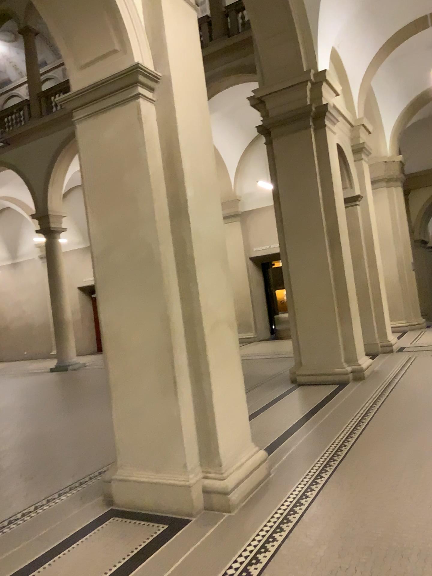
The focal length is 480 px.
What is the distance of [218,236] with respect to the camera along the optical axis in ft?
12.7

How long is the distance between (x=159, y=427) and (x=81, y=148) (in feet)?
7.42

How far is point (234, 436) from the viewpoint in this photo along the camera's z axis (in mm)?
3662

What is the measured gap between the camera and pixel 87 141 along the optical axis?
3791 mm

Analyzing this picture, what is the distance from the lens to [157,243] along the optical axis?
3484 millimetres

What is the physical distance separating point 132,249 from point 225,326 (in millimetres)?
922

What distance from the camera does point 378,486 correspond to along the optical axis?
3367 mm

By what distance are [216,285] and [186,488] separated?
58.5 inches

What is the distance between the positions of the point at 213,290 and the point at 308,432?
1.98 metres

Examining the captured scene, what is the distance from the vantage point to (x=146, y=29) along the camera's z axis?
363cm

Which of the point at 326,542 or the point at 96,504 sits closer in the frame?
the point at 326,542

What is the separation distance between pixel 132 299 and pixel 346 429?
2.54 meters

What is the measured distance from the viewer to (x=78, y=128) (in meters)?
3.85

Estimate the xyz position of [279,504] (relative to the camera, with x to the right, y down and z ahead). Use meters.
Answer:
(0.43, 1.51, 3.26)

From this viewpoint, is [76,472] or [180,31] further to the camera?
[76,472]

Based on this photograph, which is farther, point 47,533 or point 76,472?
point 76,472

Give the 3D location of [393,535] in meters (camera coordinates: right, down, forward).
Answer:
(1.02, 1.44, 2.73)

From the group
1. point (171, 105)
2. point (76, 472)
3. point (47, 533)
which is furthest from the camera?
point (76, 472)

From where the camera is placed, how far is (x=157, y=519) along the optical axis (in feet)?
10.9

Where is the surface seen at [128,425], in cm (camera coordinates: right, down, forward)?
(-66, 110, 367)

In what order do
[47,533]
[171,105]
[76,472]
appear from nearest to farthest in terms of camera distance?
[47,533] → [171,105] → [76,472]

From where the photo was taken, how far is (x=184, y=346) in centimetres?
354

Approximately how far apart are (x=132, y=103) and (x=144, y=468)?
8.94 ft
